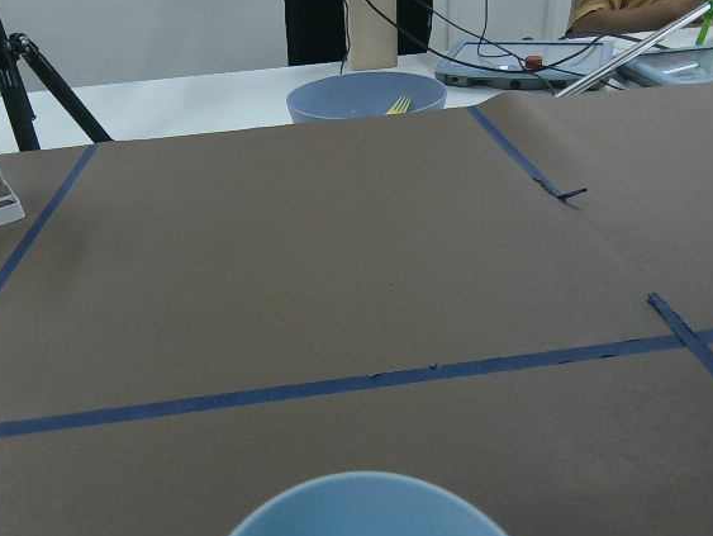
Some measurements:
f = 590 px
Would you say the point at x=256, y=190 sits under 30 centimeters away from the camera?
Answer: No
What's the distance between the point at x=304, y=393 and the point at x=256, y=190? A rough figure will do. Answer in a sentence.
Answer: Between the point at x=304, y=393 and the point at x=256, y=190, the distance is 24 centimeters.
Estimate the camera's range to the point at x=478, y=491. A rough figure will do. Answer in a sentence.
Answer: Looking through the camera, the point at x=478, y=491 is about 24 centimeters away.
How far is the point at x=172, y=281 from where the picture was taken? A rough figure will do. Answer in a sentence.
Answer: The distance between the lens and the point at x=172, y=281 is 38 centimeters.
